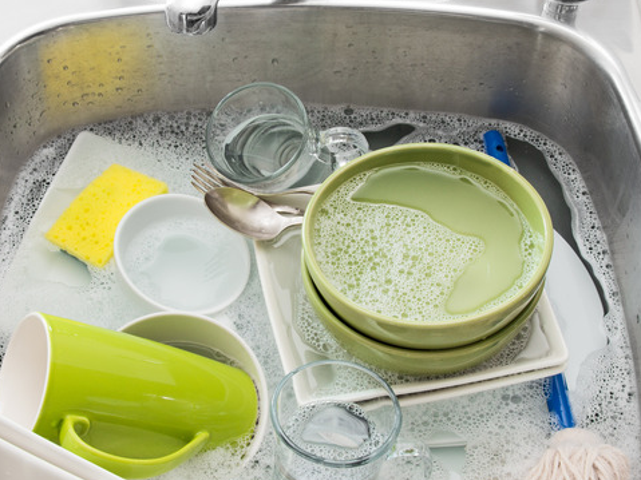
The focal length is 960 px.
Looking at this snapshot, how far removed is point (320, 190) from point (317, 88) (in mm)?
262

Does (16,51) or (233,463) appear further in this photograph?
(16,51)

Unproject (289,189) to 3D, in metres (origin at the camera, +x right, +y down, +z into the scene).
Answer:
(-0.03, -0.05, 0.87)

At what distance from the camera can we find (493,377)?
2.36 ft

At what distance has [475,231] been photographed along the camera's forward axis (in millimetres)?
735

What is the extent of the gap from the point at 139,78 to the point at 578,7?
0.42m

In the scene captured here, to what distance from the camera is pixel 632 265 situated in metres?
0.83

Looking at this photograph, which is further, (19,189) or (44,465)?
(19,189)

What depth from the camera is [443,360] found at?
0.69m

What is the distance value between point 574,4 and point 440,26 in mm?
126

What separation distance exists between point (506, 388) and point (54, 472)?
36 cm

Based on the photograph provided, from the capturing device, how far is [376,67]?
0.94 m

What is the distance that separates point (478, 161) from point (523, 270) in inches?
3.7

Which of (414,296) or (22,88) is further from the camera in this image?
(22,88)

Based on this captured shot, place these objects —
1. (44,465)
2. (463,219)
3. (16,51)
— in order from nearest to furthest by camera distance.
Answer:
(44,465), (463,219), (16,51)

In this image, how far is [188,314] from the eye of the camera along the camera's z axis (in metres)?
0.73

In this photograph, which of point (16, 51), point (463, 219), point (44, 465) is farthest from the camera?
point (16, 51)

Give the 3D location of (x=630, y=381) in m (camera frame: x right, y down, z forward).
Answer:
(0.26, 0.12, 0.80)

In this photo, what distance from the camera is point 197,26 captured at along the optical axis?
722mm

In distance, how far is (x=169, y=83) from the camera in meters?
0.95

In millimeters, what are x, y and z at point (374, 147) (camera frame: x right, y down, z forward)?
(53, -92, 958)

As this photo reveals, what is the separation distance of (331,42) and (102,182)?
257mm

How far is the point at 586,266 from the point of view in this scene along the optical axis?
86 centimetres
